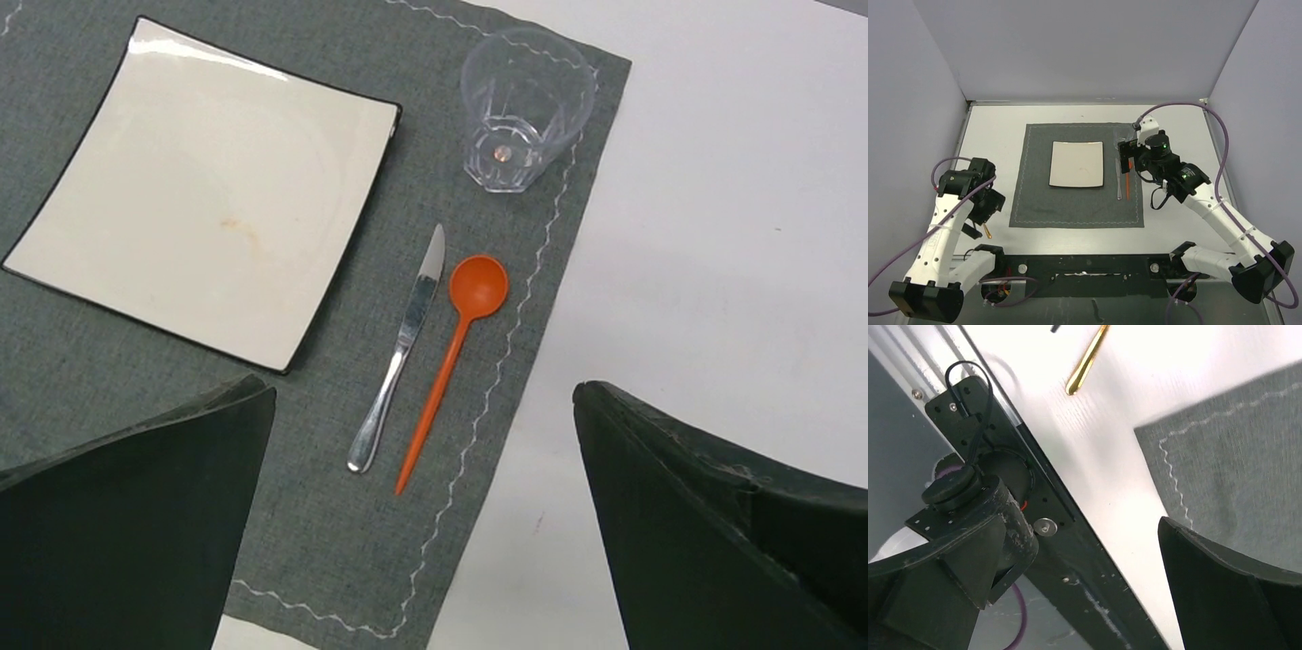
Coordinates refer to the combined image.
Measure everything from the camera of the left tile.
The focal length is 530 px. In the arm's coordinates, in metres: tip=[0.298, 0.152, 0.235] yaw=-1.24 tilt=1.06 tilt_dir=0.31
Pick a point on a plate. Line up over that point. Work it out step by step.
Plate: at (202, 191)
Going straight down, the gripper lands at: (413, 408)
Error right in the image ≈ -0.155 m
Error up in the image ≈ 0.155 m
Image right, in the arm's axes = (cos(yaw), sin(yaw)) = (cos(-1.24), sin(-1.24)) = (0.325, -0.946)
Image up, in the arm's axes = (-sin(yaw), cos(yaw)) = (0.946, 0.325)
Move = error right · image right + error up · image up = -0.155 · (0.325, -0.946) + 0.155 · (0.946, 0.325) = (0.096, 0.197) m
New position = tip + move = (0.298, 0.152) + (0.096, 0.197) = (0.394, 0.349) m
Distance to move = √(0.096² + 0.197²) = 0.219 m
Lined up before the move (within 0.02 m)? 0.219 ≥ 0.02, so no
